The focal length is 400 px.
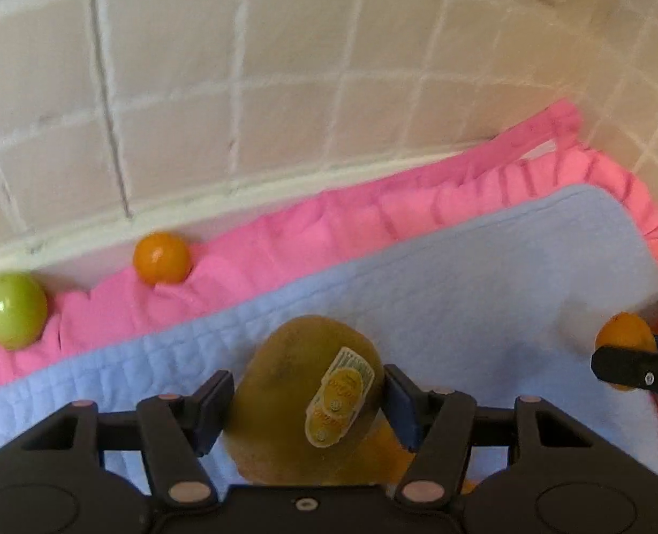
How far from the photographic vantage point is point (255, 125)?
24.7cm

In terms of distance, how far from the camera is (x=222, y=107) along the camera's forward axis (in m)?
0.224

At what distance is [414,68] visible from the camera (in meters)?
0.271

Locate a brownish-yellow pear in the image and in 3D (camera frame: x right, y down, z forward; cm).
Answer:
(297, 387), at (-0.9, 3.7, 11.8)

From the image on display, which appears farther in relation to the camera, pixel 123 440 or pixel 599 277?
pixel 599 277

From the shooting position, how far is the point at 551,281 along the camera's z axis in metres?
0.311

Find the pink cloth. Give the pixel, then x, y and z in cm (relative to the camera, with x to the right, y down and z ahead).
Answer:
[305,238], at (-1.7, -2.1, 28.6)

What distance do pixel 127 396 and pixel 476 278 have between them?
0.254 m

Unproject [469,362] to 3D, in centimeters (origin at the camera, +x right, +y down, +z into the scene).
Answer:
(9.3, 6.2, 24.7)

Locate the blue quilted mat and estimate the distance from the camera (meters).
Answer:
(492,280), 0.297 meters

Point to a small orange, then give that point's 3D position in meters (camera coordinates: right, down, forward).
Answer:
(160, 257), at (-0.104, -0.007, 0.234)

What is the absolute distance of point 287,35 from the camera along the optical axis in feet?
0.676

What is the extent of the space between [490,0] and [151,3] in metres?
0.246

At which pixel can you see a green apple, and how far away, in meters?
(14, 309), 0.179 meters

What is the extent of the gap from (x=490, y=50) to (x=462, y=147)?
0.349ft

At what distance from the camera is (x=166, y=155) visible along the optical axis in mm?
229

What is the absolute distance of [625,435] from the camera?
0.227 metres

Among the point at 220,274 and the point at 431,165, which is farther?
the point at 431,165

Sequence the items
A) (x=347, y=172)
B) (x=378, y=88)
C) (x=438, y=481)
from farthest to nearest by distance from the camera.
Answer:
(x=347, y=172) → (x=378, y=88) → (x=438, y=481)

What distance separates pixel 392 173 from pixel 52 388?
0.297 meters

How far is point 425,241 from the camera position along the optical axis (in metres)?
0.306

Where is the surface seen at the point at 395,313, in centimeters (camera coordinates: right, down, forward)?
(4.4, 3.1, 25.9)
